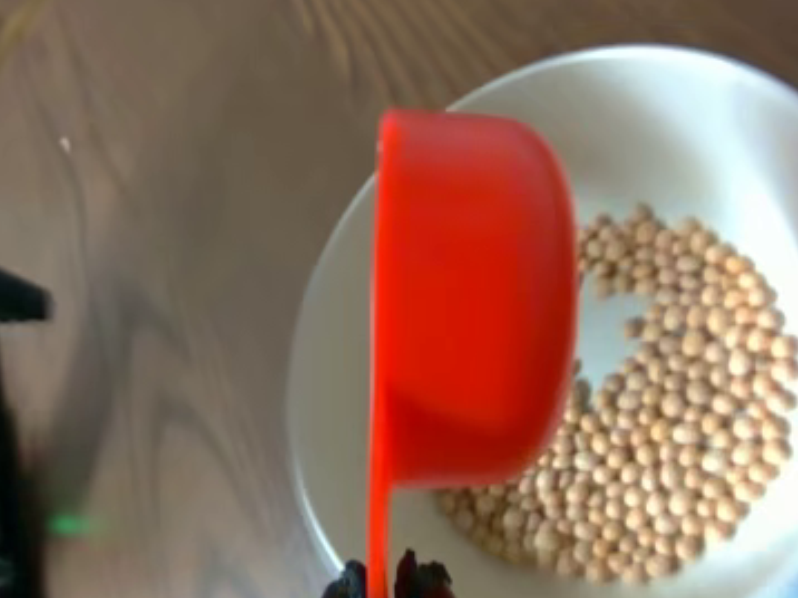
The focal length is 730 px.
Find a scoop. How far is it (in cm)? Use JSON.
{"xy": [475, 273], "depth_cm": 10.1}
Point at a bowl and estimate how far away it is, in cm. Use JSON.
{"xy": [678, 132], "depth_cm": 22.4}
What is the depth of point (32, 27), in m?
0.773
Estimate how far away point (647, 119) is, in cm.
22.3
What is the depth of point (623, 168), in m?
0.239
